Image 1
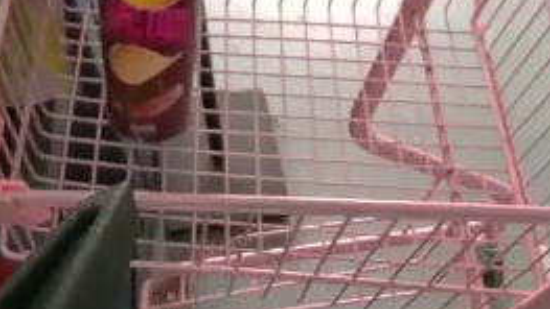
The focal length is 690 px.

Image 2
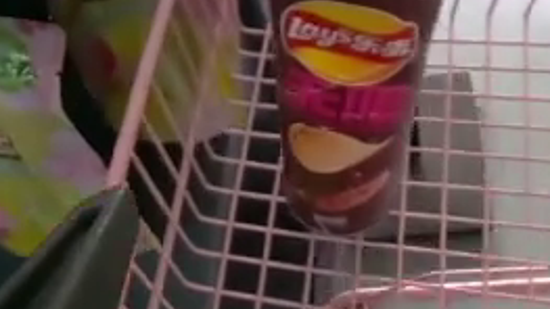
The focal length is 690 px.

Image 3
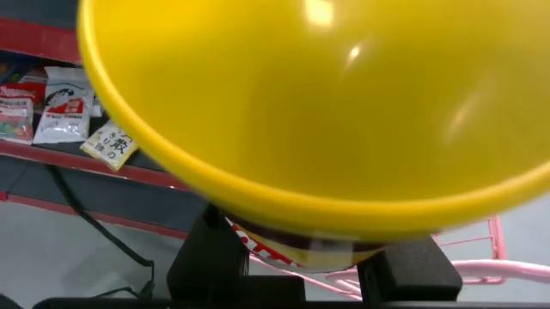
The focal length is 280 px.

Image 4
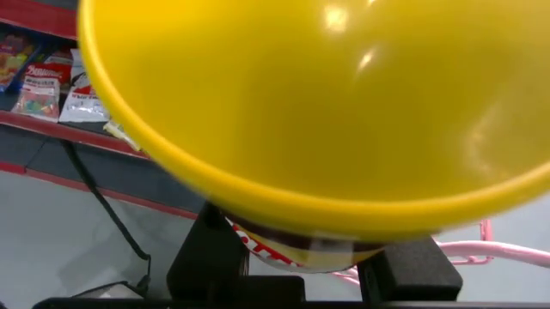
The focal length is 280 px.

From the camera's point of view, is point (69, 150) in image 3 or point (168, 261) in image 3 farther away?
point (168, 261) in image 3
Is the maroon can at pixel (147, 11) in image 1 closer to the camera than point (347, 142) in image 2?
no
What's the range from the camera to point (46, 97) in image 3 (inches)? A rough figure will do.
29 in
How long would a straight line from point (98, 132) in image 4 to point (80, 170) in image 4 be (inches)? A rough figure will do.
18 in
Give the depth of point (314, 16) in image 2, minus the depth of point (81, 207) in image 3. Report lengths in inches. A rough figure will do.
-32 in
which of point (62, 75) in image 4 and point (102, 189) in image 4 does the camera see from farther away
point (102, 189) in image 4
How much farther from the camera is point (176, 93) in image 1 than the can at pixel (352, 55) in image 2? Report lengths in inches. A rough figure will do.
10 in
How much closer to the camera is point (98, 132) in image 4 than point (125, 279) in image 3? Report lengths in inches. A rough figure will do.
10 in
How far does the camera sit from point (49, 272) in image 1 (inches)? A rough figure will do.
4 in
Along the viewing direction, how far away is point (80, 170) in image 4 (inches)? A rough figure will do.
44 in
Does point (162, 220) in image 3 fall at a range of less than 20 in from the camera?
no
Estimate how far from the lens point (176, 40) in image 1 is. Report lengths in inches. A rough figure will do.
19 in
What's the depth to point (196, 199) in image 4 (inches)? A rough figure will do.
43 in
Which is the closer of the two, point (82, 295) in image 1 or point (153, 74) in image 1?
point (82, 295) in image 1
